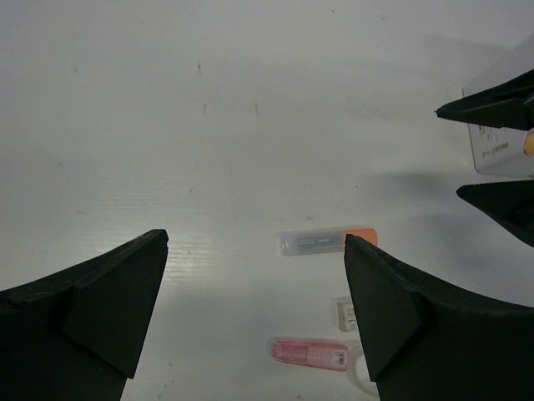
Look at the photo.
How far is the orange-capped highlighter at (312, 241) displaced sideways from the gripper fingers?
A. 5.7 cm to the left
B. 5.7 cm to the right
B
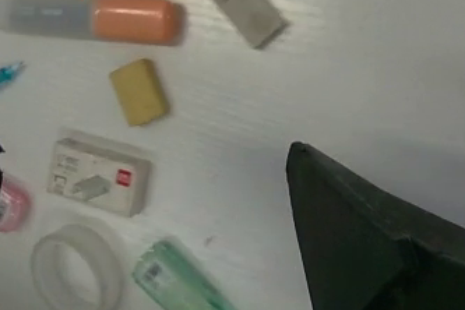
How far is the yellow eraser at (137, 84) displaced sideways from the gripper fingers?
0.9 cm to the left.
